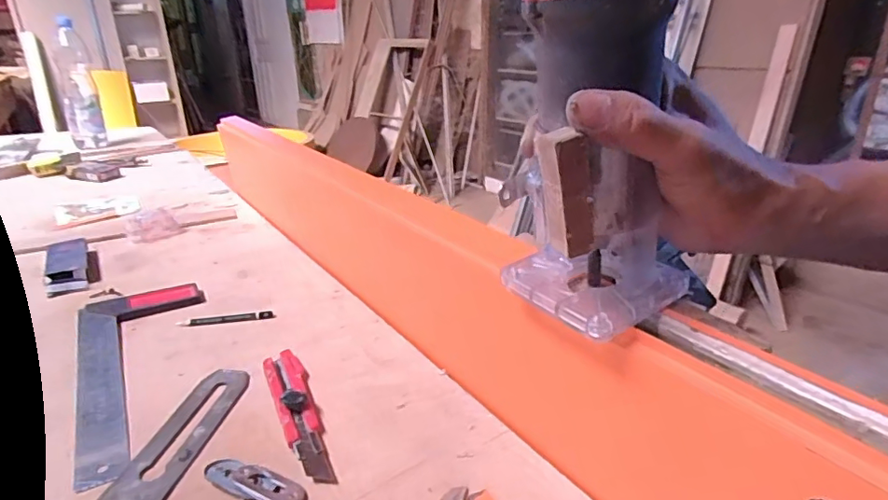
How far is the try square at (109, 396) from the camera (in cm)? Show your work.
Edge pixels: (172, 286), (76, 492)
Actual size parallel to the image plane ≈ 22.6 cm
Size in the image = sqrt((172 - 76)^2 + (492 - 286)^2) = 227 px
Focal length ≈ 530 px
Distance from the camera = focal length * actual size / size in the image = 530 * 22.6 / 227 = 52.8 cm
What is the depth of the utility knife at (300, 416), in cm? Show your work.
Edge pixels: (280, 352), (322, 483)
Actual size parallel to the image plane ≈ 11.7 cm
Size in the image = sqrt((322 - 280)^2 + (483 - 352)^2) = 138 px
Distance from the camera = focal length * actual size / size in the image = 530 * 11.7 / 138 = 44.9 cm
